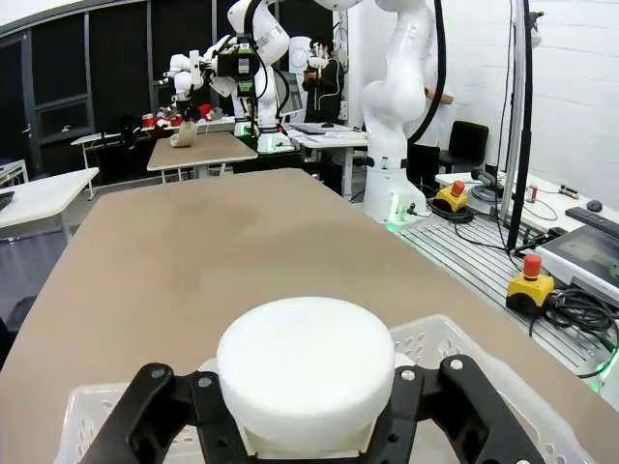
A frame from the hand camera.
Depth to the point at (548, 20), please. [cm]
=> 185.9 cm
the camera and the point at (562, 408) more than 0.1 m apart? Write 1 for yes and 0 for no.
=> 1
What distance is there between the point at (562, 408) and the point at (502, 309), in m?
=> 0.390 m
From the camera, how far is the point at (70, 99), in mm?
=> 3605 mm
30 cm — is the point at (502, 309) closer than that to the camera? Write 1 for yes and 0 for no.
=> 0
